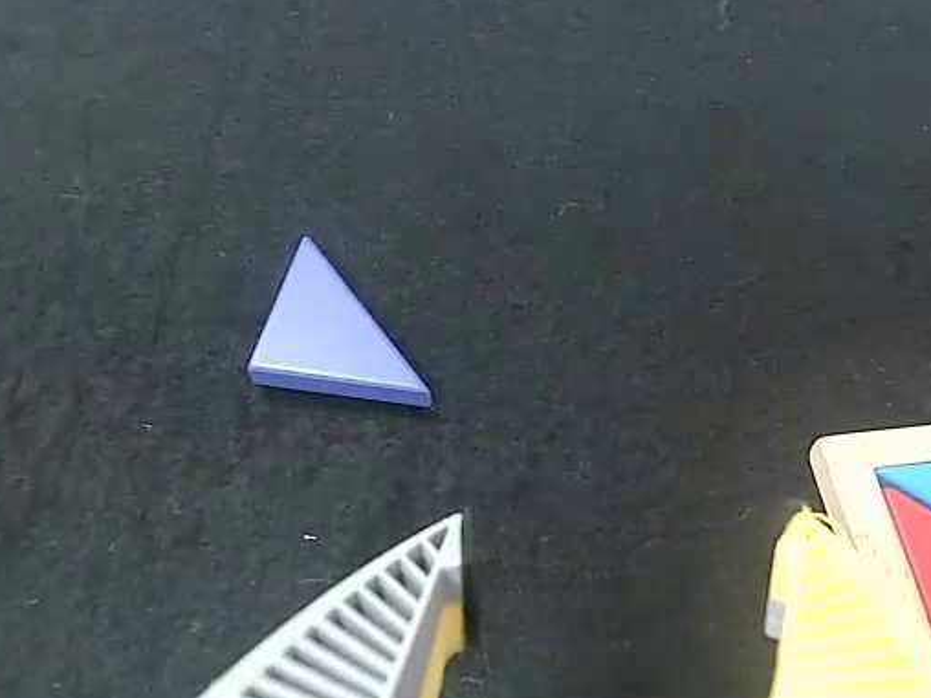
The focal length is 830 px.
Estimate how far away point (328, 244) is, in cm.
23.6
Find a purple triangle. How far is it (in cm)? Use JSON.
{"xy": [330, 338], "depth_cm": 20.9}
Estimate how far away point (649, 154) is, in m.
0.251
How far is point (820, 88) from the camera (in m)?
0.264
